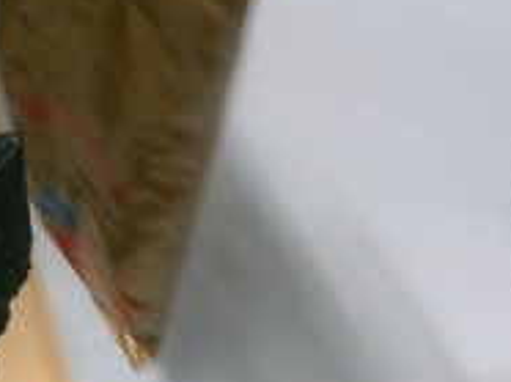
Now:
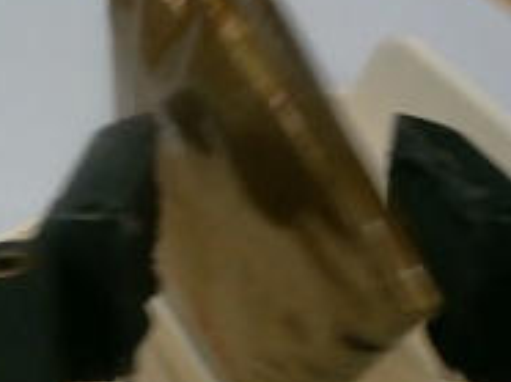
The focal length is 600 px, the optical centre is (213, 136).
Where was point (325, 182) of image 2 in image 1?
on the gripper
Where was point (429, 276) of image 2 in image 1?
on the gripper
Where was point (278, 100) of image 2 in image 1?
moved
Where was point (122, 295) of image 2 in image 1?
on the gripper
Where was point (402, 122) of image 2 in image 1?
on the gripper
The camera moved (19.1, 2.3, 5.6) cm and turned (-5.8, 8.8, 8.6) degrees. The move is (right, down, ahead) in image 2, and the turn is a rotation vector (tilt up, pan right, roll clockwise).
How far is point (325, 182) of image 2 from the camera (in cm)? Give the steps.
Same point in image 1: it moves with the camera, so can't triangulate
Depth: about 8.0 cm
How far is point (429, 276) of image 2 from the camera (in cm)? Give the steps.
Same point in image 1: it moves with the camera, so can't triangulate
Depth: about 8.2 cm
